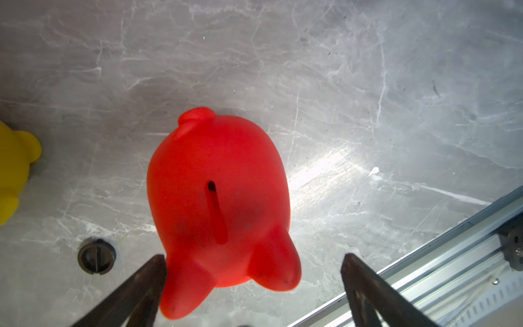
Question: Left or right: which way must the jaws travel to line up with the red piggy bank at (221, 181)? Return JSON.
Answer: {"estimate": "left"}

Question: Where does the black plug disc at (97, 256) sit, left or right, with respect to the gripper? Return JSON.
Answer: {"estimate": "left"}

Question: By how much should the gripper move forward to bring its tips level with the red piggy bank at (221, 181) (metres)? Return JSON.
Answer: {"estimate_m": 0.024}

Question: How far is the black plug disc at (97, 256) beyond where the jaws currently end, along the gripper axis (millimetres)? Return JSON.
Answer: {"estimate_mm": 68}

